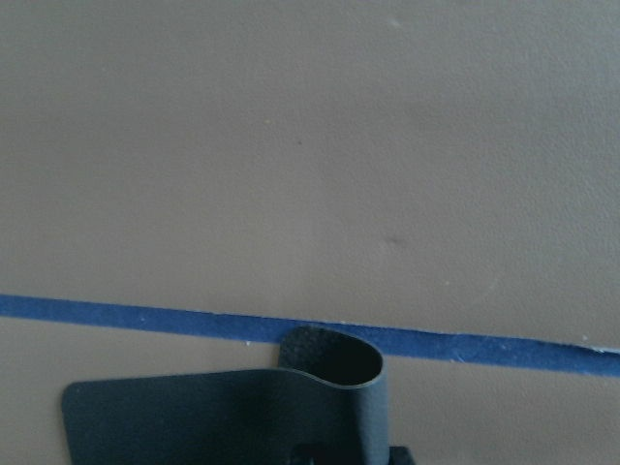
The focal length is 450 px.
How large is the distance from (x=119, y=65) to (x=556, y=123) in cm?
16.1

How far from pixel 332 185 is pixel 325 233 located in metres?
0.02

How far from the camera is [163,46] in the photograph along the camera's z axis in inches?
6.79

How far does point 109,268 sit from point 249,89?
0.306ft

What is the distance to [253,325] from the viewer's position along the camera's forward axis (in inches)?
6.77

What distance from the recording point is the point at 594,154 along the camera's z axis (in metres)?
0.14

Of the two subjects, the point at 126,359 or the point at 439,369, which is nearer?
the point at 439,369

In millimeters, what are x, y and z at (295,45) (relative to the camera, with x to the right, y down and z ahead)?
(-5, -66, 160)

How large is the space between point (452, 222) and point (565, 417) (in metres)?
0.07

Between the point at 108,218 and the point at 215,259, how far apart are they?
0.163 feet

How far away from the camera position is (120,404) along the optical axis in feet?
0.60

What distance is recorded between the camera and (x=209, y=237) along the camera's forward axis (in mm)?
174

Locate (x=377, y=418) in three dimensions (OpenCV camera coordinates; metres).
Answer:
(0.023, 0.065, 0.155)

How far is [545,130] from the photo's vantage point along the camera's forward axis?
0.14m

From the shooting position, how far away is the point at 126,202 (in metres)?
0.18

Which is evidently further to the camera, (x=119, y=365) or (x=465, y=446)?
(x=119, y=365)

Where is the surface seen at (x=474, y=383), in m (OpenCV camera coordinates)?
(0.056, 0.052, 0.154)

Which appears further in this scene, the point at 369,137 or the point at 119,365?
the point at 119,365

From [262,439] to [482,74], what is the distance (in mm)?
148

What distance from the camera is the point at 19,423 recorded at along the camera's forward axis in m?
0.20

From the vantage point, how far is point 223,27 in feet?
0.54
